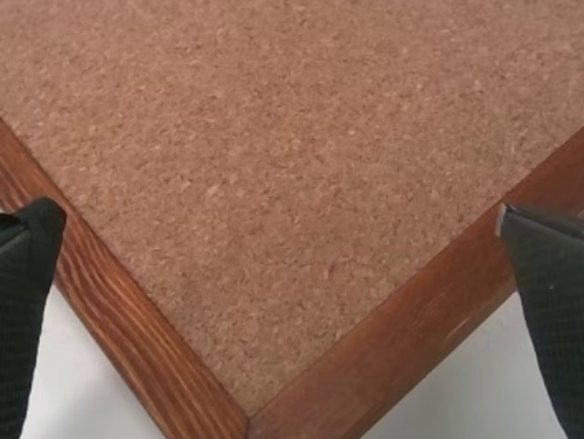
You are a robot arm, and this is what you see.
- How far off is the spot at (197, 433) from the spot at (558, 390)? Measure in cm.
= 8.7
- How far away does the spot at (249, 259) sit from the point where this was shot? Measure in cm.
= 17.7
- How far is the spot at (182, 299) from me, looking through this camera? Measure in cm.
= 17.0
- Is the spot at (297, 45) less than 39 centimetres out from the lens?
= yes
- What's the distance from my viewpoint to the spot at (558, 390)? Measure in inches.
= 3.7
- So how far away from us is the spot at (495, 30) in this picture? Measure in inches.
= 9.0
